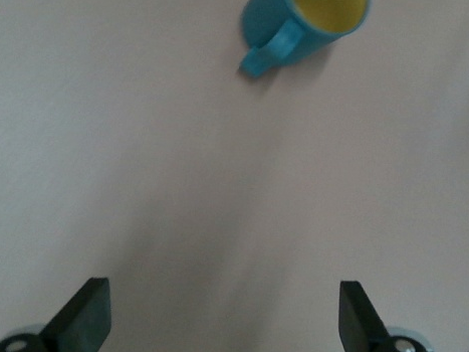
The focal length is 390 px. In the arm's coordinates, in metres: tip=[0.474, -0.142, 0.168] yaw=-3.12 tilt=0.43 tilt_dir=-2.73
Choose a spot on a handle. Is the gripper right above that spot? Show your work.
Handle: at (263, 57)
Where the gripper would land: (158, 231)
Offset right in the image ≈ 0.079 m
Offset up in the image ≈ 0.140 m
Image right, in the arm's axes = (cos(yaw), sin(yaw)) = (cos(-3.12), sin(-3.12)) = (-1.000, -0.022)
Image up, in the arm's axes = (-sin(yaw), cos(yaw)) = (0.022, -1.000)
Move = offset right × image right + offset up × image up = 0.079 × (-1.000, -0.022) + 0.140 × (0.022, -1.000) = (-0.076, -0.142) m
Target = tip + move = (0.474, -0.142) + (-0.076, -0.142) = (0.398, -0.284) m
Distance to move = √((-0.076)² + (-0.142)²) = 0.161 m
Lined up (within 0.02 m)? 0.161 ≥ 0.02, so no
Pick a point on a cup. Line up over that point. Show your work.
Cup: at (312, 2)
Where the gripper would land: (158, 231)
Offset right in the image ≈ 0.127 m
Offset up in the image ≈ 0.194 m
Image right, in the arm's axes = (cos(yaw), sin(yaw)) = (cos(-3.12), sin(-3.12)) = (-1.000, -0.022)
Image up, in the arm's axes = (-sin(yaw), cos(yaw)) = (0.022, -1.000)
Move = offset right × image right + offset up × image up = 0.127 × (-1.000, -0.022) + 0.194 × (0.022, -1.000) = (-0.123, -0.197) m
Target = tip + move = (0.474, -0.142) + (-0.123, -0.197) = (0.351, -0.339) m
Distance to move = √((-0.123)² + (-0.197)²) = 0.232 m
Lined up before the move (within 0.02 m)? 0.232 ≥ 0.02, so no
